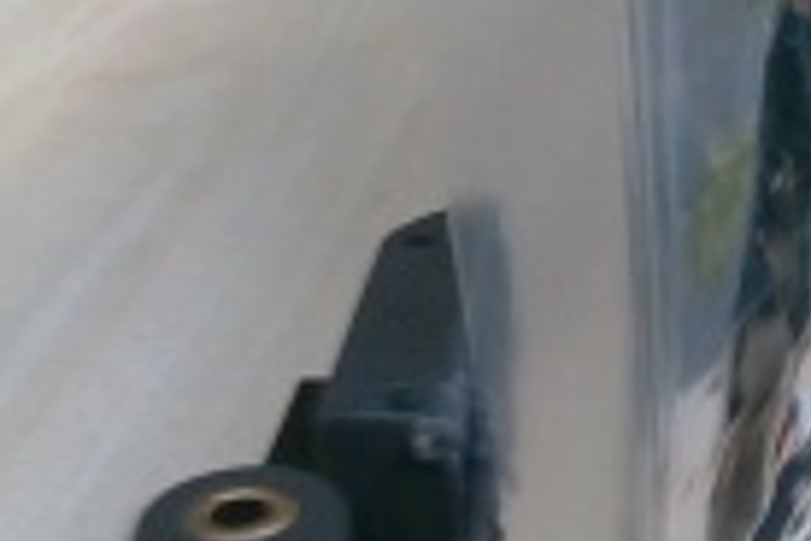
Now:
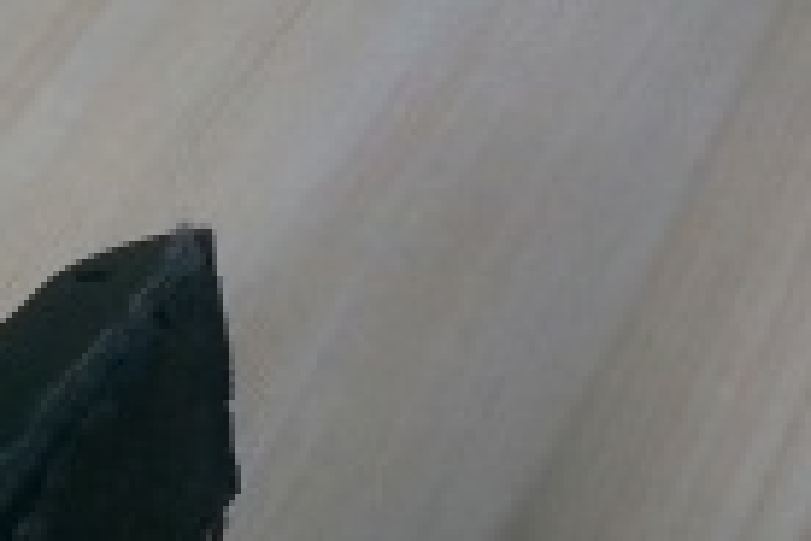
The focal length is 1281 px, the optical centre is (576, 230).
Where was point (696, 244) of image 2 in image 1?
out of view
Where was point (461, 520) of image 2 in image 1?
out of view
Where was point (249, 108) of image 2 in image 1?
out of view
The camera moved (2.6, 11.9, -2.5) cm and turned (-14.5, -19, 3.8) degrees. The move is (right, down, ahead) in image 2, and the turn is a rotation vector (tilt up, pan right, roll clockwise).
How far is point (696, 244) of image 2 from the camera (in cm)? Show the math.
In image 1: out of view, so can't triangulate
Depth ≈ 15.3 cm
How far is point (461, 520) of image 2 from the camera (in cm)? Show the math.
In image 1: out of view, so can't triangulate
Depth ≈ 13.9 cm
